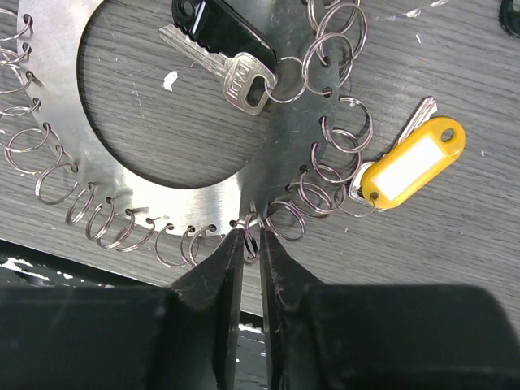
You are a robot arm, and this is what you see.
Operator: To push the yellow-tagged key at pixel (437, 142) toward the black key at pixel (210, 22), which side of the yellow-tagged key at pixel (437, 142) does my hand go on, left or right, from the camera's view?
Robot: right
Operator: If the black key at pixel (210, 22) tows the yellow-tagged key at pixel (437, 142) behind it, which way is the pair heading in the image, right or left?
Robot: left
